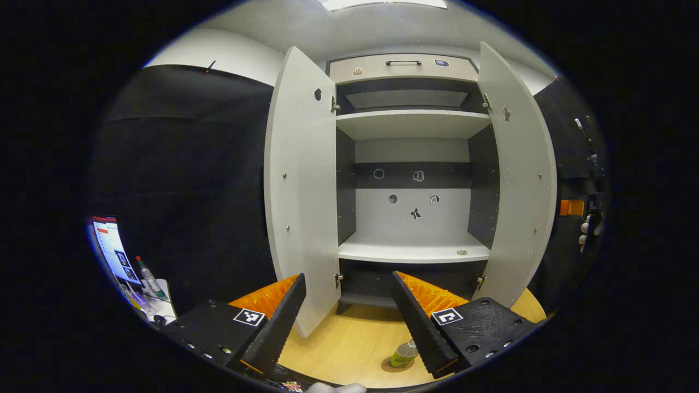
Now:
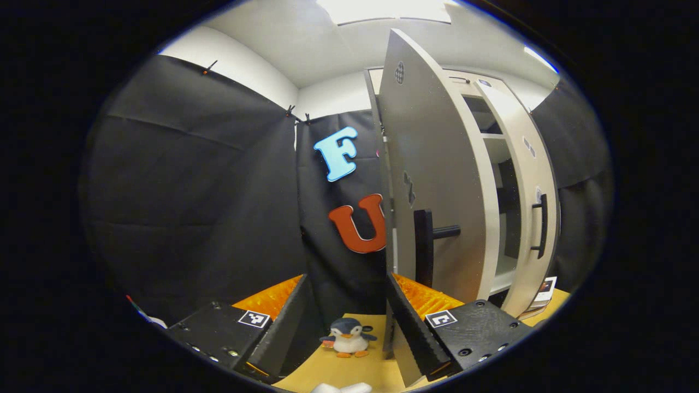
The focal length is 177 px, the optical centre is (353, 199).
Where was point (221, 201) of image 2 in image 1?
[228, 167]
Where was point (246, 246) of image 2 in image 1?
[246, 202]
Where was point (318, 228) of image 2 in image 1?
hidden
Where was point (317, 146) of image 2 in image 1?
hidden
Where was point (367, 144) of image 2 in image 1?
hidden
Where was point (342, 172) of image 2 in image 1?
hidden
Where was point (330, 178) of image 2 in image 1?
hidden
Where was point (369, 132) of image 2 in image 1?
hidden
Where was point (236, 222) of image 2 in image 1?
[240, 183]
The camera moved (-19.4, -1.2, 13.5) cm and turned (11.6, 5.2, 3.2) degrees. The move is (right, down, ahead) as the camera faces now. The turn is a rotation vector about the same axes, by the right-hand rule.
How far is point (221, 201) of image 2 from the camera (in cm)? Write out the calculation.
Same point in image 1: (228, 167)
Lens distortion: too large to triangulate
Depth by eye ~ 54.9 cm
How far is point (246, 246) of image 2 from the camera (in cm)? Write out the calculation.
Same point in image 1: (246, 202)
Lens distortion: too large to triangulate
Depth by eye ~ 62.9 cm
